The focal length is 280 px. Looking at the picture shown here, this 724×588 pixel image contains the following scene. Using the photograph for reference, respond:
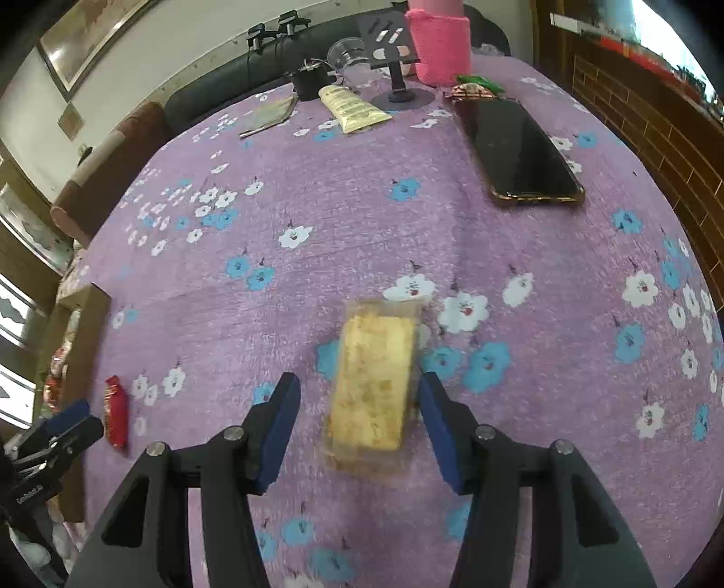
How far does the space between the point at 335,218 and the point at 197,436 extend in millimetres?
173

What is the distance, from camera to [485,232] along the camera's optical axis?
0.152 metres

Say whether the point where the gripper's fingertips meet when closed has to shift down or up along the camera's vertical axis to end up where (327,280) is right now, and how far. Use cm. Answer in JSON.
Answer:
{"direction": "up", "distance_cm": 5.2}

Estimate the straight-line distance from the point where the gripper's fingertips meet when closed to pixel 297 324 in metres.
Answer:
0.053

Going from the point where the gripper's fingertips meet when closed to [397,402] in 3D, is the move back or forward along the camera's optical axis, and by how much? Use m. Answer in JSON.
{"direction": "back", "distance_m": 0.018}

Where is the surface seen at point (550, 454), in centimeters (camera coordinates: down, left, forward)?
(4.5, -5.8, 6.1)

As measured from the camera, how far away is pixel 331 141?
0.804 feet

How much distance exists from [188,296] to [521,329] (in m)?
0.233

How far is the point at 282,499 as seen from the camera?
4.36 inches

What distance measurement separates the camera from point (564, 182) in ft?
0.465

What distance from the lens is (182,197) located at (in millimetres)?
288

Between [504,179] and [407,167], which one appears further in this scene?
[407,167]

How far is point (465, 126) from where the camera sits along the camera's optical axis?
0.630ft

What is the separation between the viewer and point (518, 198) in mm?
149

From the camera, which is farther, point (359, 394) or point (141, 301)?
point (141, 301)

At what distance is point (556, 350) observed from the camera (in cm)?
10.9

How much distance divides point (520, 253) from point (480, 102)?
0.186m

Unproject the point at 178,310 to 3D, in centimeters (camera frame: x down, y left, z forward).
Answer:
(0.3, 14.8, 19.2)

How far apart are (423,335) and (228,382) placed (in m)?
0.116

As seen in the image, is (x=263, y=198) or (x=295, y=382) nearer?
(x=295, y=382)

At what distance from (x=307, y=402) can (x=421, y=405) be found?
58 millimetres

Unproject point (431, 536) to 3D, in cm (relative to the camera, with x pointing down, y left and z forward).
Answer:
(9.9, -3.1, 8.6)

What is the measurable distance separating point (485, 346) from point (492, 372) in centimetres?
1.3

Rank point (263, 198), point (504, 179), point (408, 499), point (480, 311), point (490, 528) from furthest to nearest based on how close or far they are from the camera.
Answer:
point (263, 198) → point (504, 179) → point (480, 311) → point (408, 499) → point (490, 528)

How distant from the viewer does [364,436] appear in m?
0.108

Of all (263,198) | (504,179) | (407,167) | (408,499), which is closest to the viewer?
(408,499)

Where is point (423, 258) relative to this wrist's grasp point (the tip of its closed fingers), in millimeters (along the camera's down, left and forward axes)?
(-64, -35, 26)
